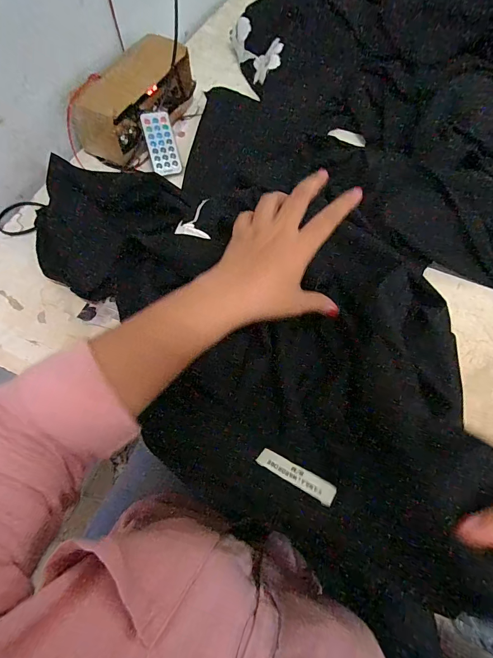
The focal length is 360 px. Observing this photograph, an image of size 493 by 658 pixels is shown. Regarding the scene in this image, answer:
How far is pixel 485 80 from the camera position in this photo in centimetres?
48.4

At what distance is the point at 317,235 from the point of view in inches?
12.18

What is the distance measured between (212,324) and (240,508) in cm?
18.6

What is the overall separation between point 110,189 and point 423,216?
378 millimetres

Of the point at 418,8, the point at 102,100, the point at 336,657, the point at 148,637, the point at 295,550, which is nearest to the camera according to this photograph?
the point at 148,637

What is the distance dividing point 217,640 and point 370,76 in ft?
2.240

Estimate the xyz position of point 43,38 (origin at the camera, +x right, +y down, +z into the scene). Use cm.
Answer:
(-24.5, -35.0, 42.8)

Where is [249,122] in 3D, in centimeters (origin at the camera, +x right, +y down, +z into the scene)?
(0.4, -30.9, 53.2)

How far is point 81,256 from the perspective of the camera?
1.366ft

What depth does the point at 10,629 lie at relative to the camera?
174 millimetres

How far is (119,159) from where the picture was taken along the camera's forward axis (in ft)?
1.607

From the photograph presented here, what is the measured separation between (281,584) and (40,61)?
2.049 feet

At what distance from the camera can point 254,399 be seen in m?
0.364

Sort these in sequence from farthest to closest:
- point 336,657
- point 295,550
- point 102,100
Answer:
1. point 102,100
2. point 295,550
3. point 336,657

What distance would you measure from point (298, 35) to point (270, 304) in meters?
0.506

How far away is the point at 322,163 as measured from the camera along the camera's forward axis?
1.611 ft

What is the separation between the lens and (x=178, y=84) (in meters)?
0.522

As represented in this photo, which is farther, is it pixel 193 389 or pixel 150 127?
pixel 150 127

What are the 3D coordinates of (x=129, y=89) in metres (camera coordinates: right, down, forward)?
(-0.158, -0.323, 0.481)

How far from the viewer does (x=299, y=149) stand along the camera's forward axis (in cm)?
50.5

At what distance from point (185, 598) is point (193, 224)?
0.311 m

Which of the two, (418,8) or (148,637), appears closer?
(148,637)

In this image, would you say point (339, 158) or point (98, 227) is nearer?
point (98, 227)
